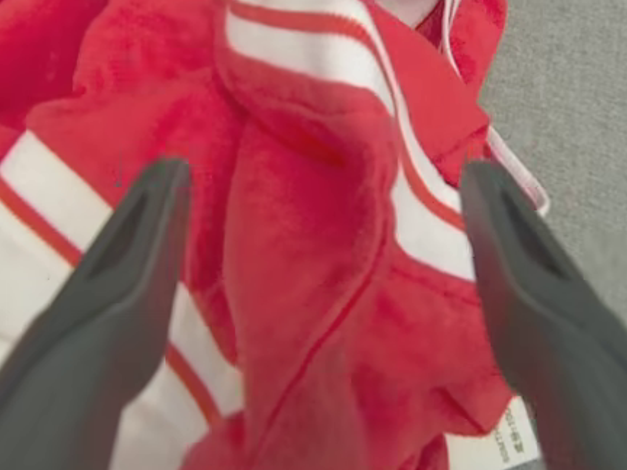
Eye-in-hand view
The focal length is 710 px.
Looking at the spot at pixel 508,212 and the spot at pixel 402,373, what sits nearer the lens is the spot at pixel 508,212.
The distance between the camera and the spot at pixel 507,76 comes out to 9.6 inches.
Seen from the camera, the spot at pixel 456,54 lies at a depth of 8.6 inches.
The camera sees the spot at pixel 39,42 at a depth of 6.8 inches.
